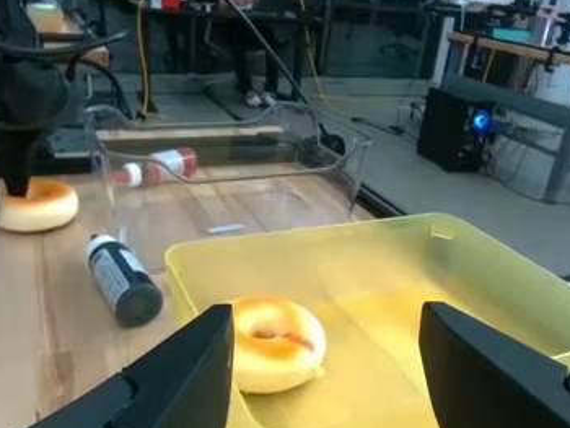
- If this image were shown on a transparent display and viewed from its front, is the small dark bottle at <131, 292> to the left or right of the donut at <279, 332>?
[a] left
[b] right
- a
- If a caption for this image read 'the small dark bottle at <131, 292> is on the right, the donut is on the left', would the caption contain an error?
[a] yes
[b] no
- a
